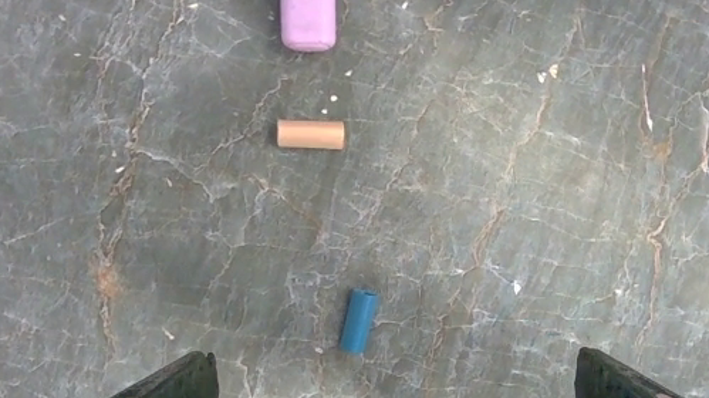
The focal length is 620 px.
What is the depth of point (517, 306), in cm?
32.3
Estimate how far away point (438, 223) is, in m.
0.308
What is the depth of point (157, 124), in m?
0.276
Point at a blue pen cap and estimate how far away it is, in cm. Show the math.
Position in the image: (364, 299)
Endpoints: (352, 353), (366, 290)
Size in the image = √((366 - 352)² + (353 - 290)²) = 65 px
Real size ≈ 3.1 cm
Distance = focal length · real size / size in the image = 620 · 3.1 / 65 = 29.6 cm
